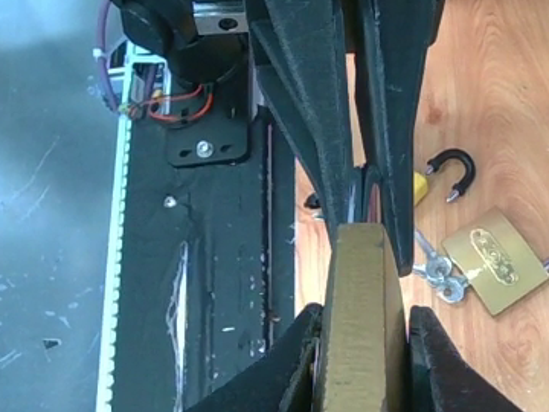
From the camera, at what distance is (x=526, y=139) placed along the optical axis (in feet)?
1.599

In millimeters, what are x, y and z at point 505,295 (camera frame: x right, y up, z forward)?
(161, -62, 437)

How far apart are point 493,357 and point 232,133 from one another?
0.276 meters

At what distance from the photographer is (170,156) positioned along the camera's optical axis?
1.870 feet

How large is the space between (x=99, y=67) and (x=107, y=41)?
0.111ft

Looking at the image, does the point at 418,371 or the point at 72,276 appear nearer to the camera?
the point at 418,371

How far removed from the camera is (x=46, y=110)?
63.0 centimetres

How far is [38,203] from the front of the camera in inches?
23.39

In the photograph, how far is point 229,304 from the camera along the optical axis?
1.675 feet

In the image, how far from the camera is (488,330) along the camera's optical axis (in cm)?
44.4

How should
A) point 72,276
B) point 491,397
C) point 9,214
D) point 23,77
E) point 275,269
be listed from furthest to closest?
1. point 23,77
2. point 9,214
3. point 72,276
4. point 275,269
5. point 491,397

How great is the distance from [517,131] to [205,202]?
0.255 meters

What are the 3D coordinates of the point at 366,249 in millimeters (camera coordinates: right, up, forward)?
(17, -8, 122)

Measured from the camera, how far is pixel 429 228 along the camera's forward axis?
48.5cm

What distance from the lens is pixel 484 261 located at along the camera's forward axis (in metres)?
0.450

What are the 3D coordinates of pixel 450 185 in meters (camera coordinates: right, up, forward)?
(0.136, 0.016, 0.492)

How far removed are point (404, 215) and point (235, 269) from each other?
1.167 ft

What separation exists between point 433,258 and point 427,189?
0.052 m

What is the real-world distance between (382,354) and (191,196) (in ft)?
1.524

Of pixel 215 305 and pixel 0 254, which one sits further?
pixel 0 254

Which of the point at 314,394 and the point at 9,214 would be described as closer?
the point at 314,394

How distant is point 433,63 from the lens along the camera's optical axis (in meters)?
0.537

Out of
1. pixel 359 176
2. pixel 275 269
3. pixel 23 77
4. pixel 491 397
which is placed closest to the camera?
pixel 491 397
